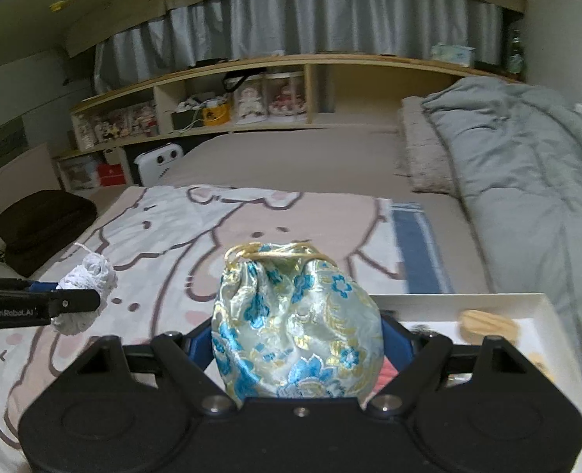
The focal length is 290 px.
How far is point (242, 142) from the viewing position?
1.046m

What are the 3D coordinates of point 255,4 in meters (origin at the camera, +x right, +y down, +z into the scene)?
(-0.186, -1.127, 1.064)

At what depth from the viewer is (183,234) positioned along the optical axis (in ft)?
1.906

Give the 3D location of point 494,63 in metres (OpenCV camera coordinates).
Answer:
(0.963, -0.854, 0.951)

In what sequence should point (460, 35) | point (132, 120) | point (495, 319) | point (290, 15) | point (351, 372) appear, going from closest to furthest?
point (351, 372)
point (495, 319)
point (460, 35)
point (290, 15)
point (132, 120)

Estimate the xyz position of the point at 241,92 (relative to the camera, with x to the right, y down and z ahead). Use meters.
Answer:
(-0.221, -0.633, 1.149)

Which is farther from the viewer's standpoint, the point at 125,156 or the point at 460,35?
the point at 125,156

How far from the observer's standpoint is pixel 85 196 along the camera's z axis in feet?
4.761

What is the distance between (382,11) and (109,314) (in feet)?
4.818

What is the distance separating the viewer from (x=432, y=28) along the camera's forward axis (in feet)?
3.164

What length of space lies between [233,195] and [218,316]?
604 millimetres

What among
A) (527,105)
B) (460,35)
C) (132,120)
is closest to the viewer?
(527,105)

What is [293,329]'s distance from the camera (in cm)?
11.1

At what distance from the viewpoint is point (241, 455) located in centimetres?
4.0

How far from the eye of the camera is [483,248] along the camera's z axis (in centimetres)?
46.5

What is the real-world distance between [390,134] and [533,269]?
0.807 m

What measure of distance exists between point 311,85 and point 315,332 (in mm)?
1109

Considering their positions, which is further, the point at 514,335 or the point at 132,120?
the point at 132,120

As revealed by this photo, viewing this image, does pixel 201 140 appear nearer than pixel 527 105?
No

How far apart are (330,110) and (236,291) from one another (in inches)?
52.87

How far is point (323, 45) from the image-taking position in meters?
1.148

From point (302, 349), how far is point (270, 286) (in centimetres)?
3.1

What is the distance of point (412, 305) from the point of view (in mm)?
348
